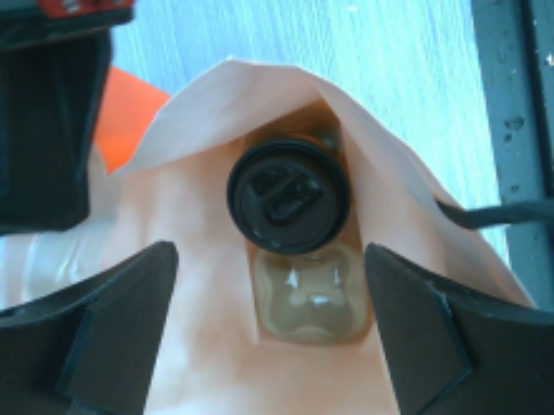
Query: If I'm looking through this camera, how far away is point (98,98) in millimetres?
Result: Close to 86 millimeters.
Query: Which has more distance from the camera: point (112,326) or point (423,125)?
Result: Point (423,125), by depth.
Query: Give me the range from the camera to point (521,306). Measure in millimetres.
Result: The camera is 81 millimeters from point (521,306).
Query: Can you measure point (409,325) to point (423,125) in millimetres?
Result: I'd say 257 millimeters.
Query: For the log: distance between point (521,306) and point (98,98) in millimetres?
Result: About 117 millimeters, straight-line.
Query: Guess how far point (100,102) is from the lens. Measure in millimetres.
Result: 88 millimeters from the camera.
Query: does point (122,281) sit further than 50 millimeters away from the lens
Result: yes
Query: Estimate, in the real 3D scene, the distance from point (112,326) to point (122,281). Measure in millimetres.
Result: approx 13 millimeters
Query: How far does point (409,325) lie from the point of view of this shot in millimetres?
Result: Maybe 102 millimeters.
